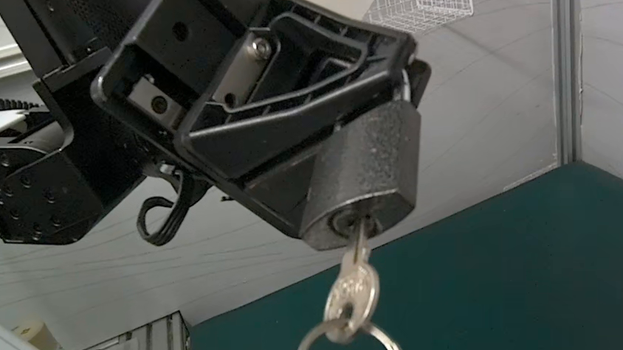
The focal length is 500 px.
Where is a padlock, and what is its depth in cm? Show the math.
Position in the image: (369, 168)
Opposite edges: (355, 239), (368, 111)
Span in pixels = √((368 − 355)² + (239 − 111)²) = 129 px
Physical span ≈ 3.1 cm
Depth = focal length × physical span / span in pixels = 500 × 3.1 / 129 = 12.0 cm
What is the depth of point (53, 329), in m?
0.707
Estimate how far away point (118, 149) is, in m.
0.268
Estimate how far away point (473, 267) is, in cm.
71.5
